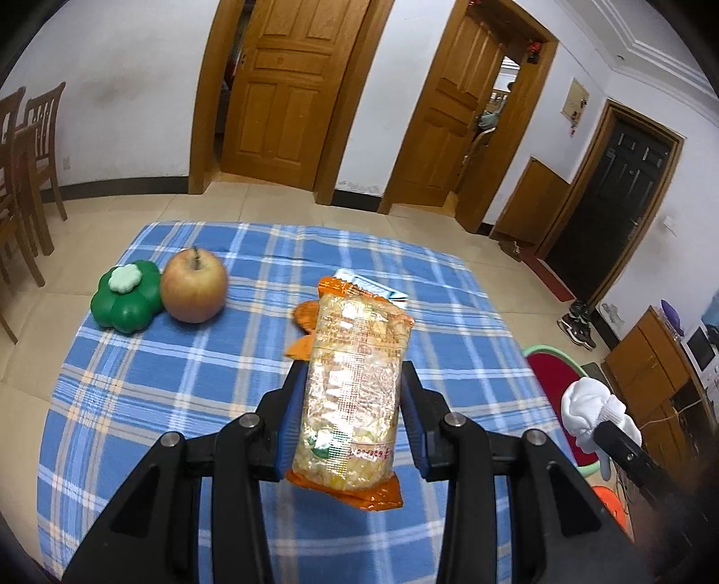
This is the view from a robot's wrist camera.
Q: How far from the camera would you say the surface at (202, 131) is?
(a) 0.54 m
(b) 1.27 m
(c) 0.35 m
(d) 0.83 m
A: b
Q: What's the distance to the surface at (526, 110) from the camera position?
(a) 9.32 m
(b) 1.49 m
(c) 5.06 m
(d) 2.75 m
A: b
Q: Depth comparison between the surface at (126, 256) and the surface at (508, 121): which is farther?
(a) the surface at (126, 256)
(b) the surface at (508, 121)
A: b
